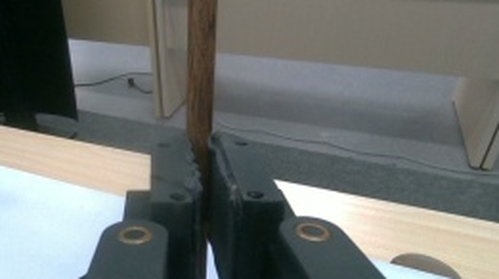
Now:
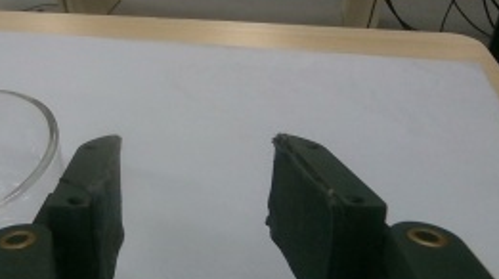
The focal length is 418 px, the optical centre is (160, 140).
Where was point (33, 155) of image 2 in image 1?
out of view
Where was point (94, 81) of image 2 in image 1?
out of view
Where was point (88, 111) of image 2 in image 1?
out of view
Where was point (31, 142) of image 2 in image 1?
out of view
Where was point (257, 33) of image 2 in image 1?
[483, 240]
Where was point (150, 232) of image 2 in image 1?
out of view
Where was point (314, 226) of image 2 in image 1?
on the gripper
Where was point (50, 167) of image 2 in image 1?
out of view
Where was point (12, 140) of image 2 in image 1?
out of view
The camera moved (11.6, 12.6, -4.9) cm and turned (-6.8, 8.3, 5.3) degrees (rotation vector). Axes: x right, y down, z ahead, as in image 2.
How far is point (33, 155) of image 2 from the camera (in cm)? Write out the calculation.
Match in image 1: out of view, so can't triangulate
Depth ≈ 16.0 cm
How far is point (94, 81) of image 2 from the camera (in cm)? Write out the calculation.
Match in image 1: out of view, so can't triangulate
Depth ≈ 32.9 cm
